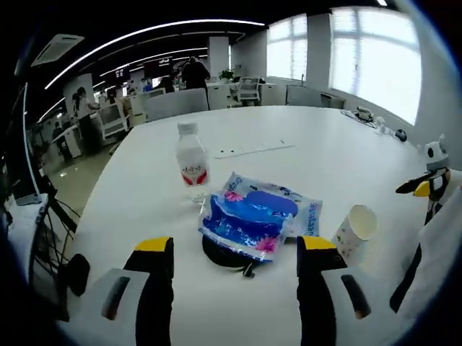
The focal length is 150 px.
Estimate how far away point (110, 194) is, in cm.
33.1
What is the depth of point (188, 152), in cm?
23.9
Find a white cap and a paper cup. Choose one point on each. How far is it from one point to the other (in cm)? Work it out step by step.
White cap: at (190, 127), depth ~ 22.3 cm
Paper cup: at (358, 227), depth ~ 19.7 cm
Difference across the image ~ 33.9 cm
Depth difference = 22.3 - 19.7 = 2.6 cm
Distance = sqrt(difference across the image**2 + depth difference**2) = sqrt(33.9**2 + 2.6**2) = 34.0 cm
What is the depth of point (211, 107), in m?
2.943
